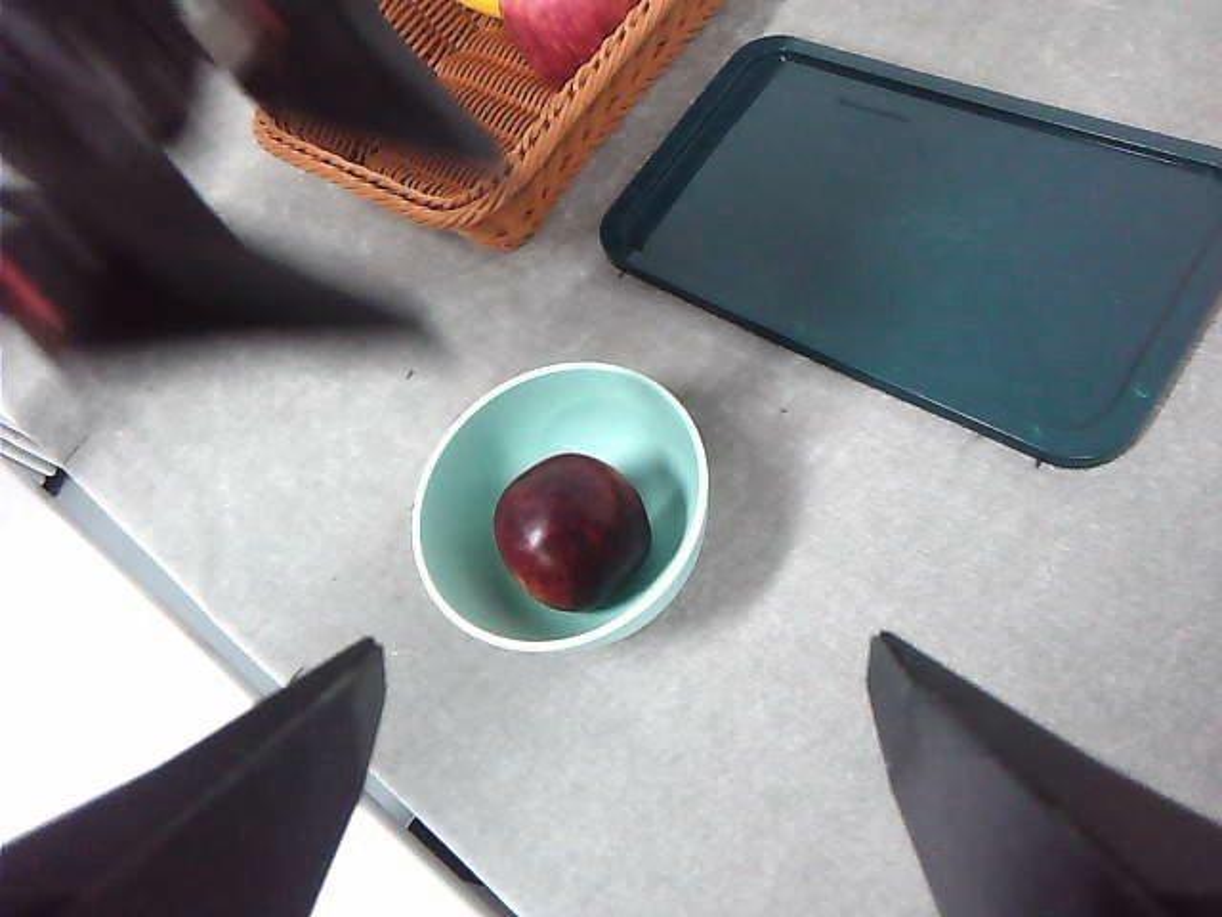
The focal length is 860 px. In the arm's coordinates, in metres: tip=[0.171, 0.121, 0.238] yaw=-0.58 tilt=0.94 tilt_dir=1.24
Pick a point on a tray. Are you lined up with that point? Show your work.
Tray: at (917, 230)
Where the gripper would land, going straight down: (820, 842)
Offset right in the image ≈ 0.073 m
Offset up in the image ≈ 0.257 m
Image right, in the arm's axes = (cos(yaw), sin(yaw)) = (cos(-0.58), sin(-0.58)) = (0.836, -0.548)
Image up, in the arm's axes = (-sin(yaw), cos(yaw)) = (0.548, 0.836)
Move = offset right × image right + offset up × image up = 0.073 × (0.836, -0.548) + 0.257 × (0.548, 0.836) = (0.202, 0.175) m
New position = tip + move = (0.171, 0.121) + (0.202, 0.175) = (0.373, 0.296) m
Length of the move = √(0.202² + 0.175²) = 0.267 m
Lined up (within 0.02 m)? 0.267 ≥ 0.02, so no
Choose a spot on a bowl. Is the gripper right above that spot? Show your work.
Bowl: at (556, 409)
Where the gripper would land, going straight down: (820, 842)
Offset right in the image ≈ -0.091 m
Offset up in the image ≈ 0.171 m
Image right, in the arm's axes = (cos(yaw), sin(yaw)) = (cos(-0.58), sin(-0.58)) = (0.836, -0.548)
Image up, in the arm's axes = (-sin(yaw), cos(yaw)) = (0.548, 0.836)
Move = offset right × image right + offset up × image up = -0.091 × (0.836, -0.548) + 0.171 × (0.548, 0.836) = (0.018, 0.193) m
New position = tip + move = (0.171, 0.121) + (0.018, 0.193) = (0.189, 0.314) m
Length of the move = √(0.018² + 0.193²) = 0.194 m
Lined up (within 0.02 m)? 0.194 ≥ 0.02, so no
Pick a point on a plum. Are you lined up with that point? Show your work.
Plum: at (569, 530)
Where the gripper would land, going straight down: (820, 842)
Offset right in the image ≈ -0.074 m
Offset up in the image ≈ 0.101 m
Image right, in the arm's axes = (cos(yaw), sin(yaw)) = (cos(-0.58), sin(-0.58)) = (0.836, -0.548)
Image up, in the arm's axes = (-sin(yaw), cos(yaw)) = (0.548, 0.836)
Move = offset right × image right + offset up × image up = -0.074 × (0.836, -0.548) + 0.101 × (0.548, 0.836) = (-0.007, 0.125) m
New position = tip + move = (0.171, 0.121) + (-0.007, 0.125) = (0.164, 0.246) m
Length of the move = √((-0.007)² + 0.125²) = 0.125 m
Lined up (within 0.02 m)? 0.125 ≥ 0.02, so no
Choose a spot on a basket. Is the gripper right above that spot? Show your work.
Basket: at (543, 167)
Where the gripper would land, going straight down: (820, 842)
Offset right in the image ≈ -0.097 m
Offset up in the image ≈ 0.307 m
Image right, in the arm's axes = (cos(yaw), sin(yaw)) = (cos(-0.58), sin(-0.58)) = (0.836, -0.548)
Image up, in the arm's axes = (-sin(yaw), cos(yaw)) = (0.548, 0.836)
Move = offset right × image right + offset up × image up = -0.097 × (0.836, -0.548) + 0.307 × (0.548, 0.836) = (0.087, 0.310) m
New position = tip + move = (0.171, 0.121) + (0.087, 0.310) = (0.258, 0.431) m
Length of the move = √(0.087² + 0.310²) = 0.322 m
Lined up (within 0.02 m)? 0.322 ≥ 0.02, so no
